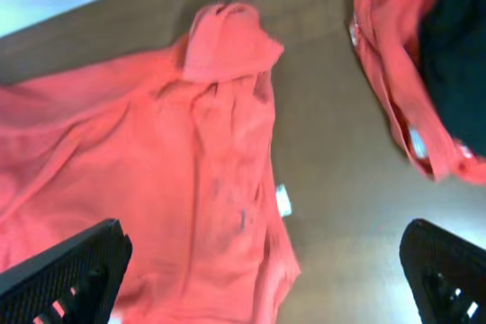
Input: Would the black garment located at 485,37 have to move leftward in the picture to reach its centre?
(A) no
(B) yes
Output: (B) yes
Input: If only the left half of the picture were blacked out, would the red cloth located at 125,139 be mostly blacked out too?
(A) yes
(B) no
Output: (A) yes
